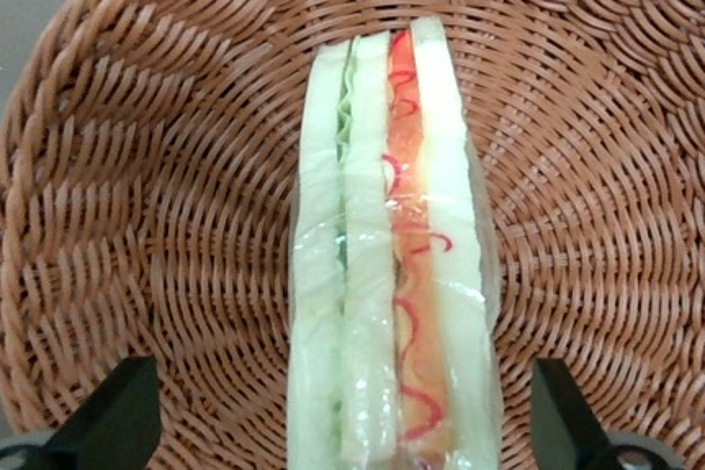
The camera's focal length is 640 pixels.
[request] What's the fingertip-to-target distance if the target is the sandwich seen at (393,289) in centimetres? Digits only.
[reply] 2.9
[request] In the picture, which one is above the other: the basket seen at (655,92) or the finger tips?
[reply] the basket seen at (655,92)
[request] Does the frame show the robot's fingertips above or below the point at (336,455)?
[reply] above
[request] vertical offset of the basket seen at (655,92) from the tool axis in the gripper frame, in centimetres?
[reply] 6.6 up
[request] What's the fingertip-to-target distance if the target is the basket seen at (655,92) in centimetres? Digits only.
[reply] 15.4
